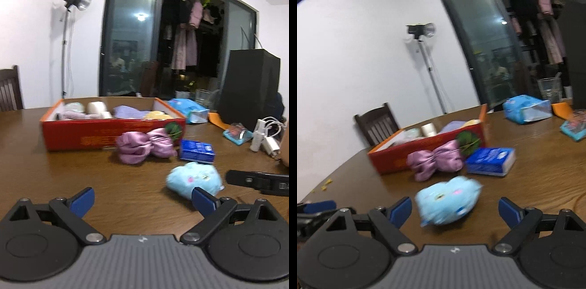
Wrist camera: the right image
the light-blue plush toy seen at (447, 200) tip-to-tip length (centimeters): 8.4
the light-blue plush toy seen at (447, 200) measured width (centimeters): 5.1
